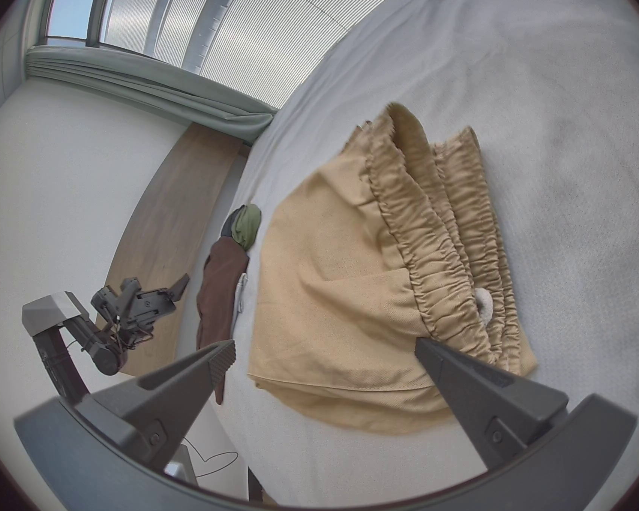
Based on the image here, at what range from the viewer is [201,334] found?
0.470 meters

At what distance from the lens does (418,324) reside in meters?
0.086

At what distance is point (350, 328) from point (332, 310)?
0.063 ft

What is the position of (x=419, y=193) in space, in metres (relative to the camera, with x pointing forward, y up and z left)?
(0.095, 0.033, -0.055)

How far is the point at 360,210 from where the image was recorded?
0.124m

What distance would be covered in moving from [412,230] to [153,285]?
1.019 metres

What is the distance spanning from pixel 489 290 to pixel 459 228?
0.120ft

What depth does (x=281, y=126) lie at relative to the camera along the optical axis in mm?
630

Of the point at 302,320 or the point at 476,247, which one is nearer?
the point at 476,247

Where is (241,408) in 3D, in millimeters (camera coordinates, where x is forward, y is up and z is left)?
(267, -260, 132)

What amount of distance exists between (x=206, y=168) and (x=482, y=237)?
1.314m

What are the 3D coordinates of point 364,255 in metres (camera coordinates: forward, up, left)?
(0.138, 0.000, -0.032)

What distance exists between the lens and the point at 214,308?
0.432m

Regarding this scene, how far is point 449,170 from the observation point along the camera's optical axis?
101 millimetres

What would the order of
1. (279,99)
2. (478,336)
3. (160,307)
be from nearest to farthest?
(478,336)
(160,307)
(279,99)

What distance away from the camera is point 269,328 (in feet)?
0.532

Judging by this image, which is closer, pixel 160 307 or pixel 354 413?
pixel 354 413

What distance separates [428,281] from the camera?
8.9cm

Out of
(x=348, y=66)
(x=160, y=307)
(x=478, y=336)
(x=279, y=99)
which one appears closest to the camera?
(x=478, y=336)

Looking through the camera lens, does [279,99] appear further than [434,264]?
Yes

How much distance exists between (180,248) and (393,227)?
1.027 metres

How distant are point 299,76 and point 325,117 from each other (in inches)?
37.71

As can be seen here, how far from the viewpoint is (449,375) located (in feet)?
0.205
